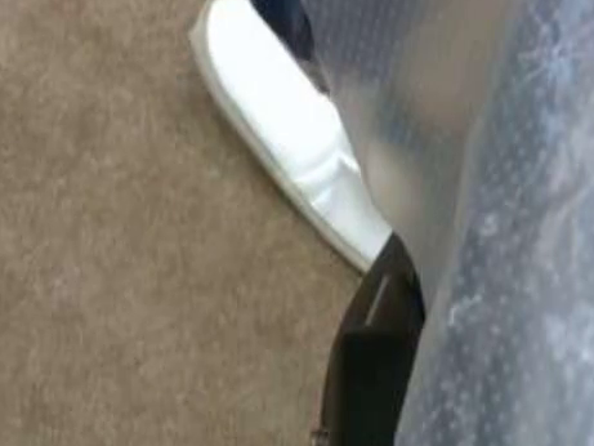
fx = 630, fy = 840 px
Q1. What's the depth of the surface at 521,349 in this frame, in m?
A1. I'd say 0.087 meters.

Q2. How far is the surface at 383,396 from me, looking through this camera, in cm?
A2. Roughly 12.0 centimeters from the viewpoint.

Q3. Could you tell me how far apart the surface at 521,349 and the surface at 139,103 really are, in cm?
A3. They're about 42.5 centimeters apart.

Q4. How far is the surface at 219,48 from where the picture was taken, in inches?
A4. Roughly 19.2 inches.

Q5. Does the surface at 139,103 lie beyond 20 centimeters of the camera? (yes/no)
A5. yes

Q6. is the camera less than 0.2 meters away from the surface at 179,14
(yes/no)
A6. no

